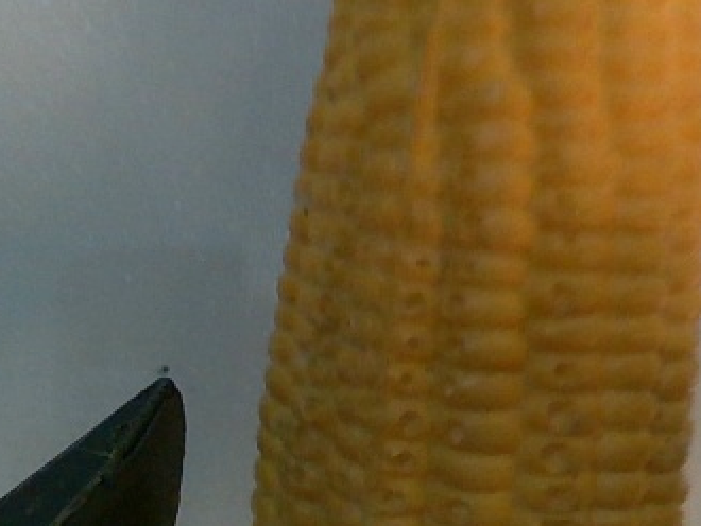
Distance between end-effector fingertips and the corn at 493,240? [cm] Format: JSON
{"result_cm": 3}
